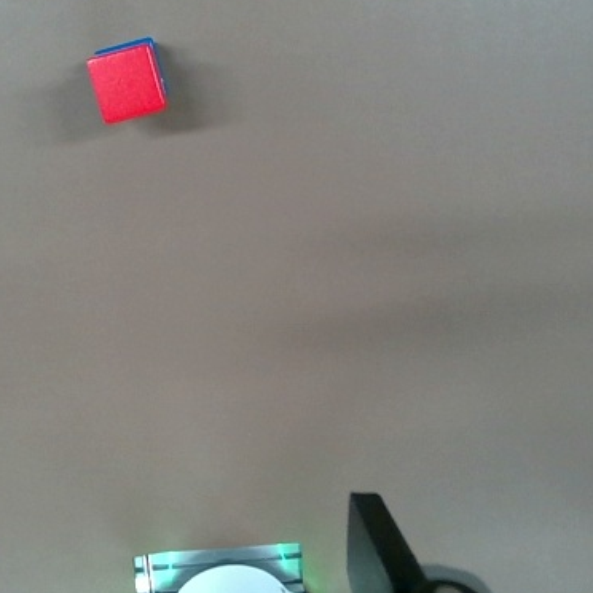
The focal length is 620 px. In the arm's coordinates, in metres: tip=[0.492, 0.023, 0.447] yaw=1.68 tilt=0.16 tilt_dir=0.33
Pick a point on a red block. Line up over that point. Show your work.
Red block: pixel (128, 86)
Where the gripper would land: (181, 220)
Error right in the image ≈ -0.038 m
Error up in the image ≈ 0.121 m
Image right, in the arm's axes = (cos(yaw), sin(yaw)) = (cos(1.68), sin(1.68)) = (-0.109, 0.994)
Image up, in the arm's axes = (-sin(yaw), cos(yaw)) = (-0.994, -0.109)
Move = error right × image right + error up × image up = -0.038 × (-0.109, 0.994) + 0.121 × (-0.994, -0.109) = (-0.116, -0.051) m
Target = tip + move = (0.492, 0.023) + (-0.116, -0.051) = (0.376, -0.028) m
Distance to move = √((-0.116)² + (-0.051)²) = 0.127 m
Lined up already (within 0.02 m)? 0.127 ≥ 0.02, so no
